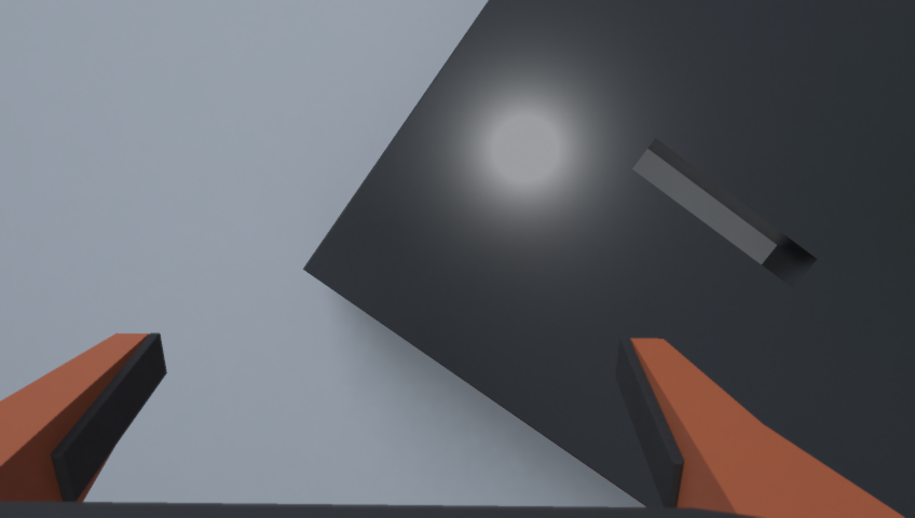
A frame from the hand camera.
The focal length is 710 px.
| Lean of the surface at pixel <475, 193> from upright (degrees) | 90 deg |
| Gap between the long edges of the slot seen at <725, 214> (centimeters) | 1 centimeter |
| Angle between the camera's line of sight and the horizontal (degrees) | 80 deg |
